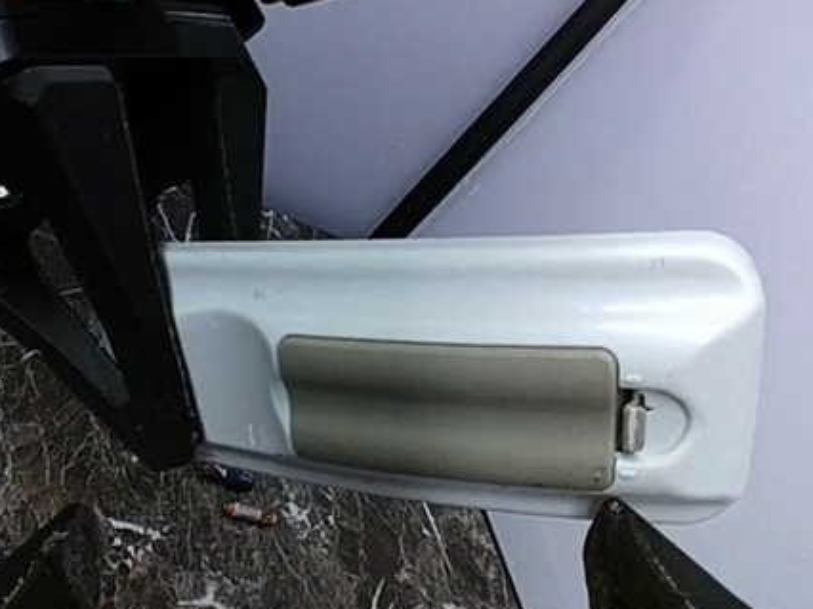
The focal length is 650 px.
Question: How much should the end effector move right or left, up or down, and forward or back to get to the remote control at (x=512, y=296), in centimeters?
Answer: I'd say 2.5 centimeters to the right, 3.6 centimeters up and 1.6 centimeters forward.

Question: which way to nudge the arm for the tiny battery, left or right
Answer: Left, as far as I can tell.

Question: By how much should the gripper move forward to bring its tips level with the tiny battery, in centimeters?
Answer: Something like 24.9 centimeters.

